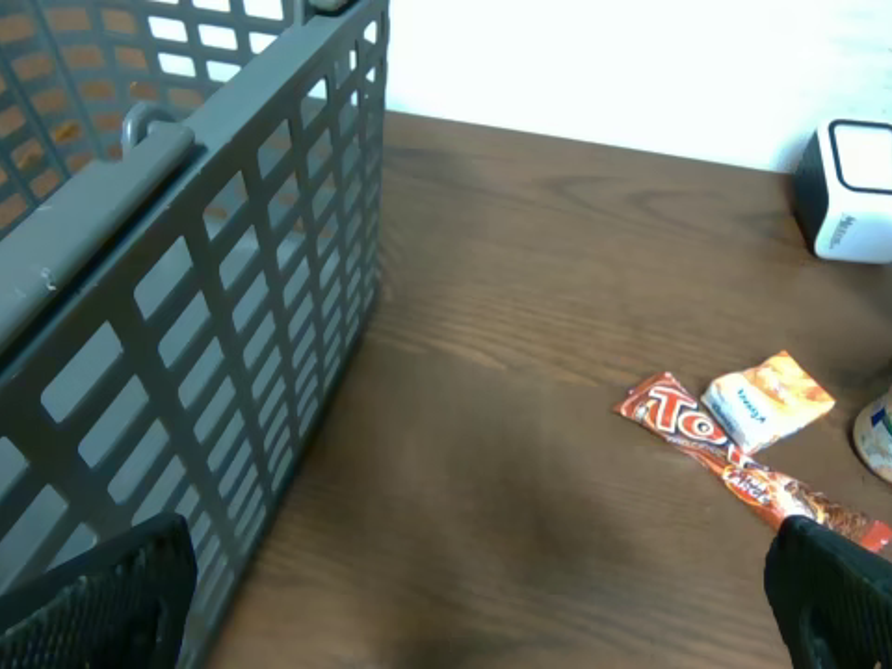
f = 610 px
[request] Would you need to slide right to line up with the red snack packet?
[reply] yes
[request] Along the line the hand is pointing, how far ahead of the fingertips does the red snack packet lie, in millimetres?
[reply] The approach-axis offset between the TCP and the red snack packet is 279 millimeters.
